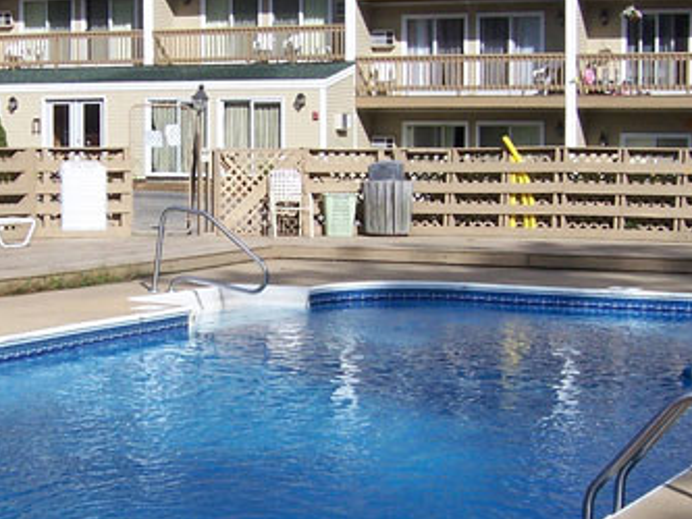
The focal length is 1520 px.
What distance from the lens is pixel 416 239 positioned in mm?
22705

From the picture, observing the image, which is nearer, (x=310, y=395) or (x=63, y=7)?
(x=310, y=395)

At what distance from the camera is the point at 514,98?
3536 cm

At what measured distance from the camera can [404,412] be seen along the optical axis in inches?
447

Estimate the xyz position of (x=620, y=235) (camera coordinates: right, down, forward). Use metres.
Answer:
(4.15, -0.35, 23.71)

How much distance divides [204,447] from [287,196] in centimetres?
1405

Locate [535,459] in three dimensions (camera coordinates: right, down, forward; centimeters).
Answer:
(121, 129, 988)

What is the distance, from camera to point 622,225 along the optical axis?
78.6 ft

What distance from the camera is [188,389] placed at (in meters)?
12.0

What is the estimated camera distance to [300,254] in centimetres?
2120

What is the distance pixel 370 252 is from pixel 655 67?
1558 cm

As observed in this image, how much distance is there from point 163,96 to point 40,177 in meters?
14.0

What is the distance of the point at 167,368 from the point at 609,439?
4119 millimetres

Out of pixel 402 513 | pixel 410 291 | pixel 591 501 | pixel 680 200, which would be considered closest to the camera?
pixel 591 501

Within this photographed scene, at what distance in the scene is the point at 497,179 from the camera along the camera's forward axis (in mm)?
24652

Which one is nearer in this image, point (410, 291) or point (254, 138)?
point (410, 291)

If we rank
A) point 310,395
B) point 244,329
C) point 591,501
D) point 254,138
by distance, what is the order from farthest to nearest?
point 254,138 → point 244,329 → point 310,395 → point 591,501

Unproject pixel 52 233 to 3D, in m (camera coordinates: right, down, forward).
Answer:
(-4.42, -0.40, 22.68)

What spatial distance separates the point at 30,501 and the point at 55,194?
1497 centimetres

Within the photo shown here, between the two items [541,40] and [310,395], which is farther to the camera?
[541,40]

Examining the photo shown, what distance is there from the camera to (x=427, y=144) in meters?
37.9

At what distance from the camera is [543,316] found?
668 inches

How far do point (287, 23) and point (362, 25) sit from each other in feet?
6.96
